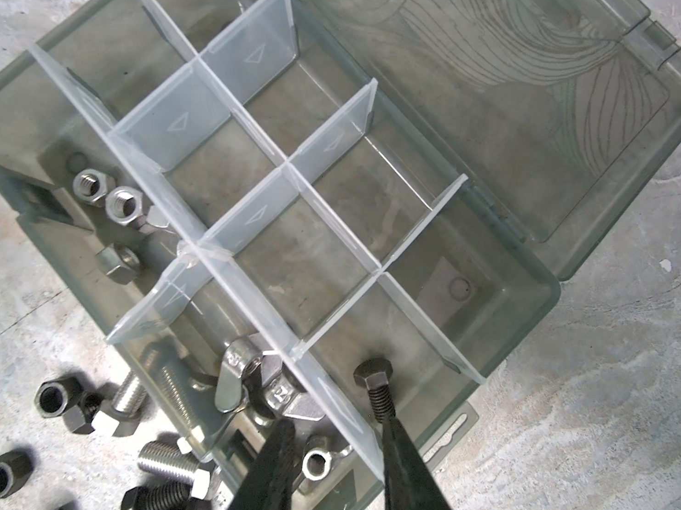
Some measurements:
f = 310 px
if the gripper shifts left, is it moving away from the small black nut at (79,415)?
No.
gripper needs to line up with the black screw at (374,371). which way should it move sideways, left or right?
Right.
